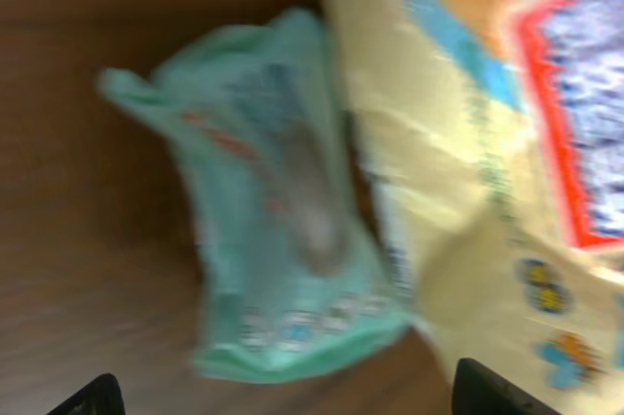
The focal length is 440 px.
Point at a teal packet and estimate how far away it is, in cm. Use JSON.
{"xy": [303, 306], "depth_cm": 14.1}
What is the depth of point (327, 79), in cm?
14.6
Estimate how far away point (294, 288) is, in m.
0.140
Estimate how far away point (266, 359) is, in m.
0.142
